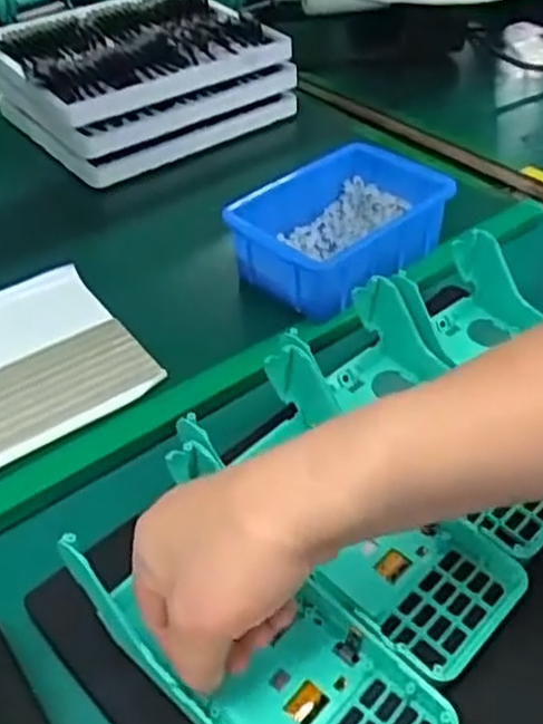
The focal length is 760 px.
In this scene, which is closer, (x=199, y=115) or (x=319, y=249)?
(x=319, y=249)

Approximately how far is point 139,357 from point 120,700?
0.203 m

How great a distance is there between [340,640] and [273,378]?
14.2 cm

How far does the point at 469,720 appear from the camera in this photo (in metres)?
0.328

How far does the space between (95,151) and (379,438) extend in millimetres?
443

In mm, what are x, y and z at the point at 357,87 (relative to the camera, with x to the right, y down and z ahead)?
(89, -285, 771)

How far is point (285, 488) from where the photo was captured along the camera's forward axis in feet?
0.906

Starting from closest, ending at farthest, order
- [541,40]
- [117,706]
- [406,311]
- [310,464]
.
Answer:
[310,464] → [117,706] → [406,311] → [541,40]

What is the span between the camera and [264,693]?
0.335 meters

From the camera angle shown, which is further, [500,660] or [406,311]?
[406,311]

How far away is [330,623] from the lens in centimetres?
35.6

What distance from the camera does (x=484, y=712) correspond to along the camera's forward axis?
33.1 centimetres

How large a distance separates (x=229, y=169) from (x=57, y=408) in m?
0.323

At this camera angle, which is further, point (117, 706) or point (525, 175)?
point (525, 175)

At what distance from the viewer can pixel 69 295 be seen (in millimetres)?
524

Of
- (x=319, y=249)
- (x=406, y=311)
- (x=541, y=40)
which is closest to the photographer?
(x=406, y=311)

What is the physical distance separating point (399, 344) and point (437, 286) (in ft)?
0.316

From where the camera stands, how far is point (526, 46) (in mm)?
853

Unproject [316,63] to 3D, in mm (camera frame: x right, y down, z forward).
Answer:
(48, -322, 797)

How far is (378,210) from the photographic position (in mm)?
565

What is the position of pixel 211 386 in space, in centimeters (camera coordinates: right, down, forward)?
(-3.6, 1.4, 45.2)

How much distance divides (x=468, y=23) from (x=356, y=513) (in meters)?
0.770

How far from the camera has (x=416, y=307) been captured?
45.2cm
